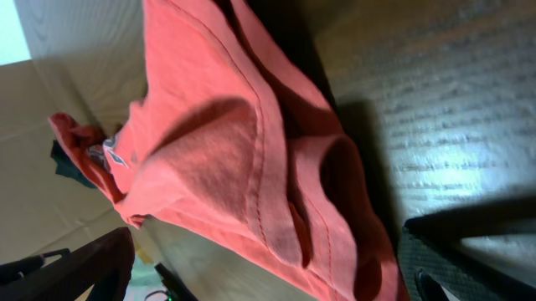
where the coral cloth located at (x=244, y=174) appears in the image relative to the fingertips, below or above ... above
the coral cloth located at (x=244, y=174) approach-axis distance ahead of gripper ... 2.3 cm
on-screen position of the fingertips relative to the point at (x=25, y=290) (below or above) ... above
